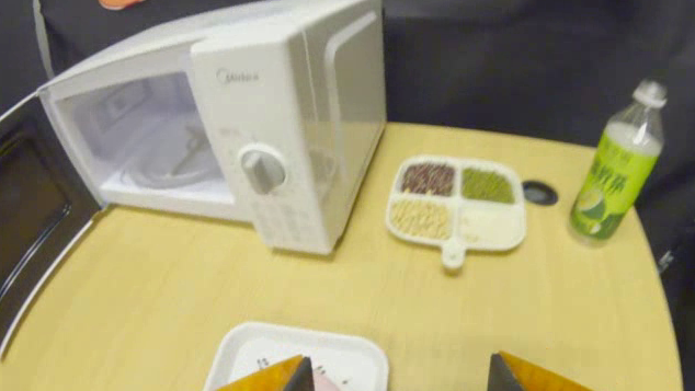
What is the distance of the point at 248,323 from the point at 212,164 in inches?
10.44

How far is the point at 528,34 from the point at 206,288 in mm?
626

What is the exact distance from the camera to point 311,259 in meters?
0.371

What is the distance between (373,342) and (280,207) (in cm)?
15.7

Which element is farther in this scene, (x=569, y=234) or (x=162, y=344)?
(x=569, y=234)

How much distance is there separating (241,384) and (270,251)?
0.280 m

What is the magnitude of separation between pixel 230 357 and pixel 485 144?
0.502m

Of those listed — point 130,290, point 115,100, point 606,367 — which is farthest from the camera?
point 115,100

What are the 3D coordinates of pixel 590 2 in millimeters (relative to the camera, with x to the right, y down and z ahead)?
(375, -377, 386)

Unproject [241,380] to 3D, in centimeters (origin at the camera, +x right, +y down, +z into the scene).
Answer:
(-4.3, 7.8, 11.3)

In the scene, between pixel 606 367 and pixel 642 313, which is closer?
pixel 606 367

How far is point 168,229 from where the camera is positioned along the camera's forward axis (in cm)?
43.4

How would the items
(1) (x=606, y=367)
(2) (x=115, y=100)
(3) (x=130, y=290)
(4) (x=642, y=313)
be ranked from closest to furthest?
(1) (x=606, y=367) → (4) (x=642, y=313) → (3) (x=130, y=290) → (2) (x=115, y=100)

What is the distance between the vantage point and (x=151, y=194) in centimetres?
43.0

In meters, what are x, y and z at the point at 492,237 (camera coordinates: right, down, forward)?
(0.159, 0.051, 0.361)

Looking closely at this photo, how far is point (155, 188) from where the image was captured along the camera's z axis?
0.438 m

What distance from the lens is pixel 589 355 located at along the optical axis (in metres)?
0.233

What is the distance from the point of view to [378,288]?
0.331 m

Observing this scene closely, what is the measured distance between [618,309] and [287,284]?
353 mm

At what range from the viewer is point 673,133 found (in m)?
0.461

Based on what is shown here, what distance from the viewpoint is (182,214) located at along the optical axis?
0.456 m

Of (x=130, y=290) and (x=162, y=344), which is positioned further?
(x=130, y=290)

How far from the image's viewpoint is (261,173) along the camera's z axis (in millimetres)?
275
